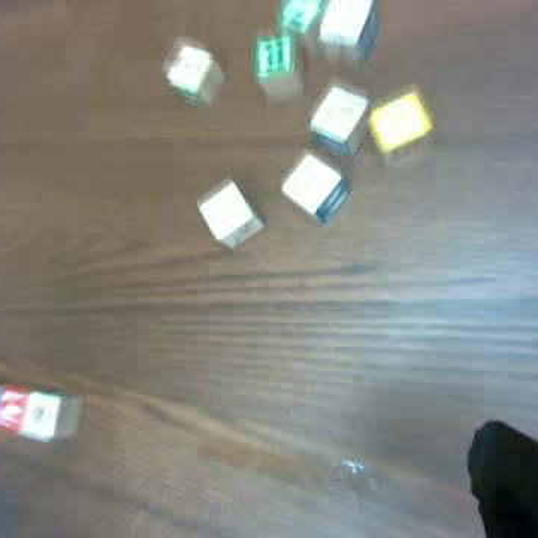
**Gripper aimed at the white cube at (193, 72), within 40mm? (yes/no)**
No.

**What's the distance from the claw tips to the blue-marked cube at (339, 117)?**
275mm.

**Along the tool's pointing axis, how far past the tip is the white cube at (193, 72)?**
339mm.

**What's the left-right separation from the fingertips to the stray cube at (233, 221)?**
Left: 7mm.

**What distance separates the stray cube at (233, 221) from the camera?**
343mm.

